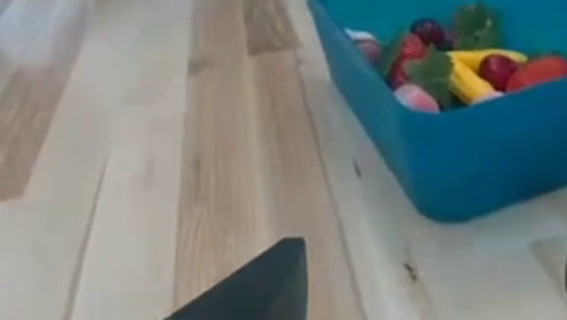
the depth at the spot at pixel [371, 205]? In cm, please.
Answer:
Its depth is about 30 centimetres.
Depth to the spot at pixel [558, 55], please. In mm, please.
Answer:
About 311 millimetres.
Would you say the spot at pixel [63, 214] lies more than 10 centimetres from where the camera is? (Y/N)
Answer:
Y.
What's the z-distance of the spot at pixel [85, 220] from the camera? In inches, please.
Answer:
Approximately 13 inches.
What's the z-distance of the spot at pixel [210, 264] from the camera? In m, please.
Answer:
Maybe 0.29 metres.
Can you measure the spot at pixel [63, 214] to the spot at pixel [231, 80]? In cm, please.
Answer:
~14 centimetres
